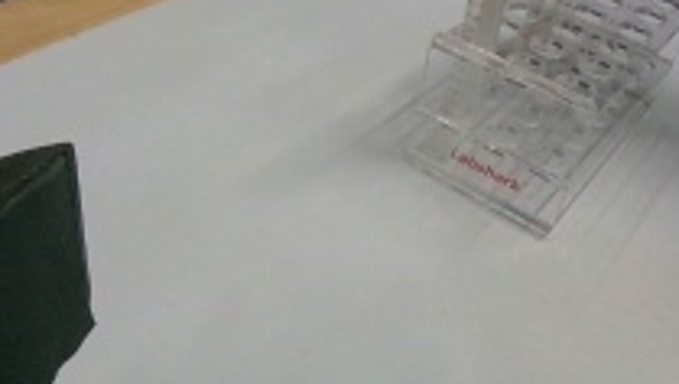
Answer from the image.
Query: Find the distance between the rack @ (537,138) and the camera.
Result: It's 0.31 metres away.
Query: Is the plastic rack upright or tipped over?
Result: Upright on its base
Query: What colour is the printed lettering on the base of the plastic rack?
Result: The lettering is red.
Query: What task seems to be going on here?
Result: It looks like a lab task involving a test tube rack, perhaps putting a tube in or taking one out.
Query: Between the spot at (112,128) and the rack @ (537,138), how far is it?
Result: 0.21 metres or so.
